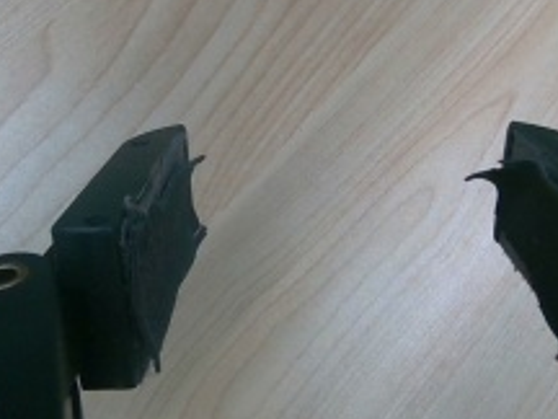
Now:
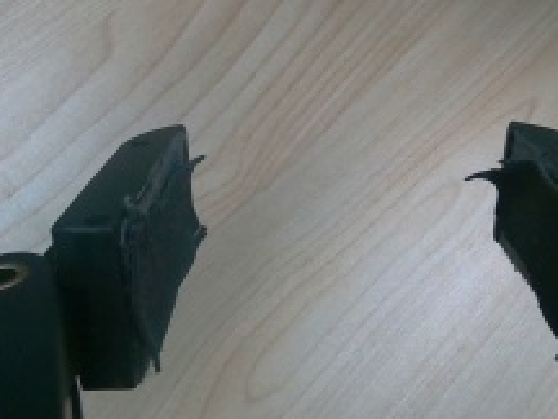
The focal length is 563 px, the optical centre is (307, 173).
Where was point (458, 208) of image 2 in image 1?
[433, 215]
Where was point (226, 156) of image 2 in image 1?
hidden
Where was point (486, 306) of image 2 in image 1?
[467, 318]
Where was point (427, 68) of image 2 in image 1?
[396, 64]
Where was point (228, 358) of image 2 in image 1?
[192, 391]
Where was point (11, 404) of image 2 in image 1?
on the gripper
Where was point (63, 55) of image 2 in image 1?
out of view
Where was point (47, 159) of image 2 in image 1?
out of view
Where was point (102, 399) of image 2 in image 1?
out of view
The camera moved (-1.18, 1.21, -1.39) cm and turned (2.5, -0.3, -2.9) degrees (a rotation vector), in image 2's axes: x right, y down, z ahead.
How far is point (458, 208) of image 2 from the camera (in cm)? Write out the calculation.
In image 1: (433, 215)
Lens distortion: small
With the camera's turn undone = (433, 215) rotated by (-2.5, 0.3, 2.9) degrees = (434, 246)
Parallax in y = 246 - 208 = 38 px
Pixels from centre = 246 - 173 = 73 px
Depth = (focal length * move down - pixels from centre * move ahead) / parallax = (563 * 1.21 - 73 * (-1.39)) / 38 = (681.23 - (-101.47)) / 38 = 782.7 / 38 = 20.6 cm
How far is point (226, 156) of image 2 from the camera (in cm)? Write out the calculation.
In image 1: hidden, so can't triangulate
Depth ~ 19.6 cm
